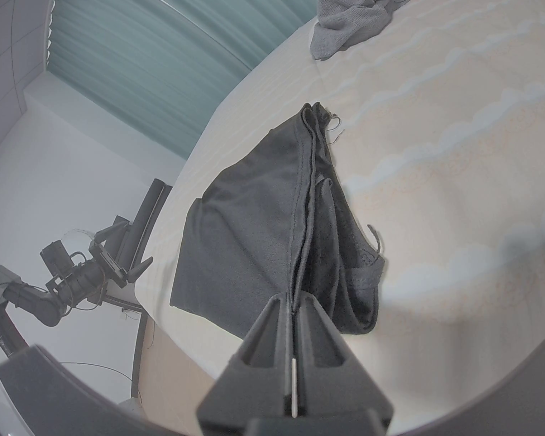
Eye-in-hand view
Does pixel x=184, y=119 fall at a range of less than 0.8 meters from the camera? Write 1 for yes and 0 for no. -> 0
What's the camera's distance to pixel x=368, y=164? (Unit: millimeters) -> Estimated at 126 millimeters.
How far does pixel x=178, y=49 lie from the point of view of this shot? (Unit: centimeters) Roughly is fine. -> Depth: 115 centimeters.
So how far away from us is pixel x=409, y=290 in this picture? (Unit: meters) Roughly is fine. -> Roughly 0.08 meters.
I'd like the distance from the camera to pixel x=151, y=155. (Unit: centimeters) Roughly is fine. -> 218 centimeters or so.
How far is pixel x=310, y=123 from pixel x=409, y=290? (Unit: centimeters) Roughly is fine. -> About 17 centimeters apart.
